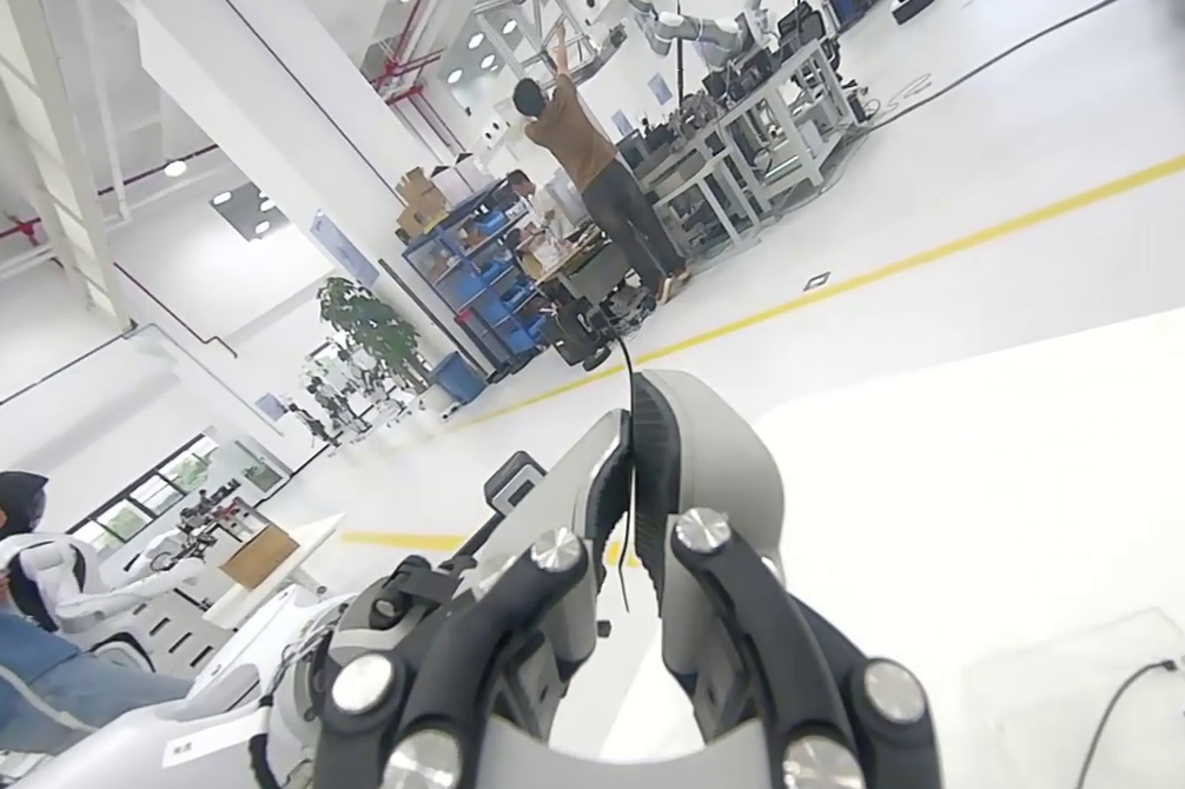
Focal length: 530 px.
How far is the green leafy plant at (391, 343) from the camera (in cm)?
535.3
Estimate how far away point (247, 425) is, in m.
6.01
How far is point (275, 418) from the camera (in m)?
6.09
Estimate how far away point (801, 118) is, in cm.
375.3
